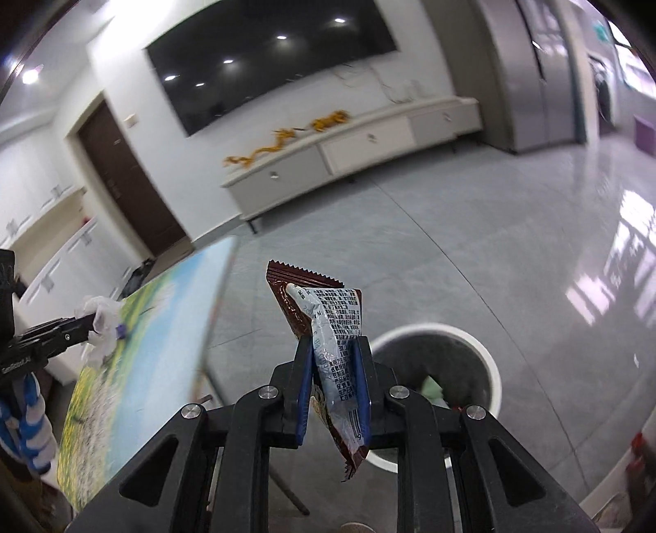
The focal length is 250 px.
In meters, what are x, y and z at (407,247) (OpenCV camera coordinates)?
(0.297, -0.129, 0.974)

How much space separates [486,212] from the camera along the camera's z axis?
94.1 centimetres

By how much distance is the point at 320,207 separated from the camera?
5.002 feet

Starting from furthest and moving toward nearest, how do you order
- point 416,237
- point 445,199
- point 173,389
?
point 445,199, point 416,237, point 173,389

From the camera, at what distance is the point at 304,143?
133.6cm

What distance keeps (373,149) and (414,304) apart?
109.8 cm

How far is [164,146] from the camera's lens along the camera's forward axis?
1353 millimetres

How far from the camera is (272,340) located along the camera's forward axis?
883 mm

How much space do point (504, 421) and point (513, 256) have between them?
56.7 centimetres

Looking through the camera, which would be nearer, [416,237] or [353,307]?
[353,307]

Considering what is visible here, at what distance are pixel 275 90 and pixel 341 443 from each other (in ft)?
5.967

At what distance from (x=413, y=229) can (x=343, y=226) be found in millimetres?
370

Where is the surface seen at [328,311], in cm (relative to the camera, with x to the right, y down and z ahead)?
(-0.2, 1.5, 11.6)

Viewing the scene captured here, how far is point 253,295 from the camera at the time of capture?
112.8 centimetres

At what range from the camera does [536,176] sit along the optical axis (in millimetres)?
985

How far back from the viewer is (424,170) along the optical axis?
142.3 centimetres

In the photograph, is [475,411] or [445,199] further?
[445,199]

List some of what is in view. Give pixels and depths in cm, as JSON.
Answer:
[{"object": "bin", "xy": [488, 357], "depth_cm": 31.5}]
